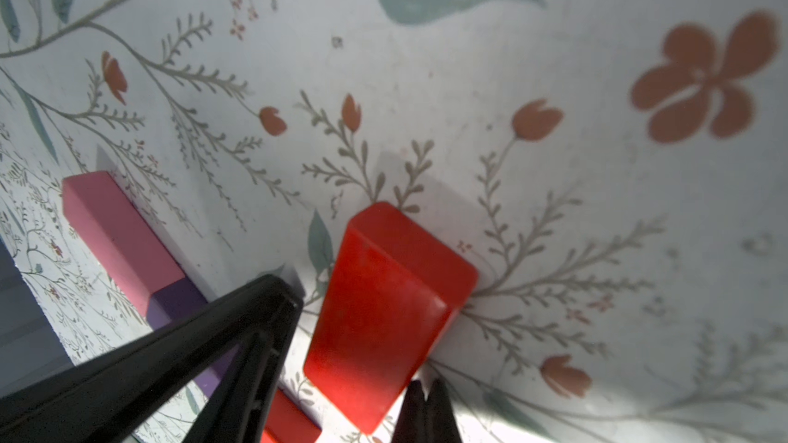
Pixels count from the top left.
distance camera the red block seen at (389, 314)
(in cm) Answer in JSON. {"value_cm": 7.3}
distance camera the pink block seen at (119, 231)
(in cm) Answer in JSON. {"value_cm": 13.6}
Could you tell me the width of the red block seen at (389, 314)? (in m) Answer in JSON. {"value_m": 0.030}
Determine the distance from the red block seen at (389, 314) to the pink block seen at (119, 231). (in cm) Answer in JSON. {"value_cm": 14.2}
